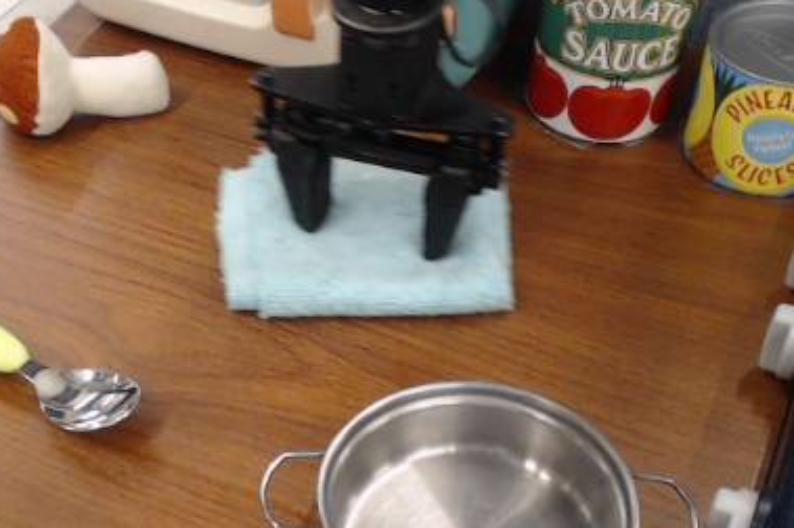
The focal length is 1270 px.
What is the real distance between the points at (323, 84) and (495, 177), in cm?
7.6
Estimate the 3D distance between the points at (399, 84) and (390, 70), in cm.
0.7
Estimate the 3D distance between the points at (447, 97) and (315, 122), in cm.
5.4
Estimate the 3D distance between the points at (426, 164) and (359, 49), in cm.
5.8
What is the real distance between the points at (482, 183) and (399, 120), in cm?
4.3
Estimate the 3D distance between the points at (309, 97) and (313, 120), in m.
0.021
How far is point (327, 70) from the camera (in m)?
0.502
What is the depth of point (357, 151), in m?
0.505
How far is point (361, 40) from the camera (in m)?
0.461
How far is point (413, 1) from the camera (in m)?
0.443
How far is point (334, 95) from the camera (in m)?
0.491
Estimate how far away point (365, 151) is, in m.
0.504
